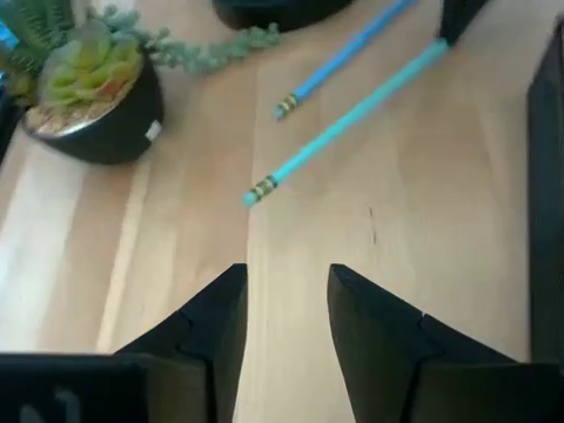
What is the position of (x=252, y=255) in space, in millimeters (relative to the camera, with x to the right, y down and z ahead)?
(-18, 27, 229)

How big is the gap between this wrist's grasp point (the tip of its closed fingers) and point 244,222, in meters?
0.133

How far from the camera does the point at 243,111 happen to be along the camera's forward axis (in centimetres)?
28.2

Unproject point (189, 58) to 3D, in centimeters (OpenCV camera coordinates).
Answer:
(-7.3, -12.0, 29.4)

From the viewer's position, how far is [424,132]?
23.9 cm

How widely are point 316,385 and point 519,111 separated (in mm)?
193

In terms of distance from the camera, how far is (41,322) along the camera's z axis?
24.2cm

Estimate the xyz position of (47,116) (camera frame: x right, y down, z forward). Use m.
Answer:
(-0.155, -0.062, 0.240)

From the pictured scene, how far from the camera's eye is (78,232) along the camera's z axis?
0.270m

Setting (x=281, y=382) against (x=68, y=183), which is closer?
(x=281, y=382)

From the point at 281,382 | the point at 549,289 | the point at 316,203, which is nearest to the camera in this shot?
the point at 549,289

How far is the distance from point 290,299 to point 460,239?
0.095 m

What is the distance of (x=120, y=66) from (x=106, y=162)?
78 millimetres

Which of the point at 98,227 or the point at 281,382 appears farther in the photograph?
the point at 98,227

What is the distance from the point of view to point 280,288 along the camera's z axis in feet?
0.707

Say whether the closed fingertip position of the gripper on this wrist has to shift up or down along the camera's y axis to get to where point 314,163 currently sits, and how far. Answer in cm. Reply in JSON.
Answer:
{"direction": "up", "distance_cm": 5.1}

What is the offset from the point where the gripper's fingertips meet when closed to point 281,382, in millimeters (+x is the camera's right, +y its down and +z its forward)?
(-3, 67, 83)

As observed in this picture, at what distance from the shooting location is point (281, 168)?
0.820 feet

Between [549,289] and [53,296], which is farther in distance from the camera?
[53,296]

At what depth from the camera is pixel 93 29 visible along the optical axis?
239 millimetres

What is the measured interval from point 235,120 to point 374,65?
4.14 inches

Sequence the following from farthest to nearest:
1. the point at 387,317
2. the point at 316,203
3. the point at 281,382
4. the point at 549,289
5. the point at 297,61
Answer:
1. the point at 297,61
2. the point at 316,203
3. the point at 281,382
4. the point at 549,289
5. the point at 387,317

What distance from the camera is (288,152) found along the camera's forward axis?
256mm

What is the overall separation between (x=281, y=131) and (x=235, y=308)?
0.205 metres

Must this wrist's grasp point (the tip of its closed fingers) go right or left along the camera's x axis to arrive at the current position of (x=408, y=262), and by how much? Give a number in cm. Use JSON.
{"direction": "right", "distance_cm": 6.4}

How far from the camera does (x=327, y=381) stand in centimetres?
18.9

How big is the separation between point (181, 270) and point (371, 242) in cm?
11.6
